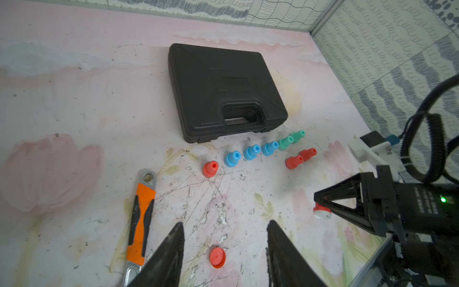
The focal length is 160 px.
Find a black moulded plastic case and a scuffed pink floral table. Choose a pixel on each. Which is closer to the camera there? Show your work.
Black moulded plastic case: at (223, 87), depth ≈ 31.8 cm
Scuffed pink floral table: at (75, 100), depth ≈ 27.4 cm
Depths: 27.4 < 31.8
Answer: scuffed pink floral table
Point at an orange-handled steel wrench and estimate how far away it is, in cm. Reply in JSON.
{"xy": [140, 216], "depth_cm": 23.5}
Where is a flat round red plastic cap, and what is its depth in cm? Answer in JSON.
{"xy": [217, 256], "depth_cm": 26.1}
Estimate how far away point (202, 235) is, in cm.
26.8
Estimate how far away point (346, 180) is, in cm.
25.2
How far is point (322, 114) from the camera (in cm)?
51.9
